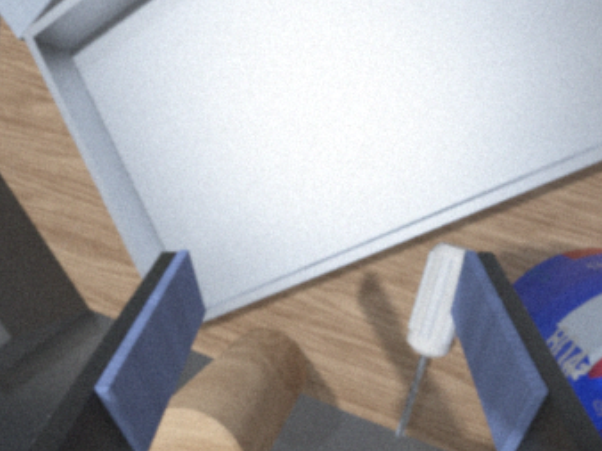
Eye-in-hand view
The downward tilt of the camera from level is 72°.
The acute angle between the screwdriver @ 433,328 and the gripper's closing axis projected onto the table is 77°.
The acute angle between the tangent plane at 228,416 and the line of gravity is 0°.
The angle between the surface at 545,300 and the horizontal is 89°.
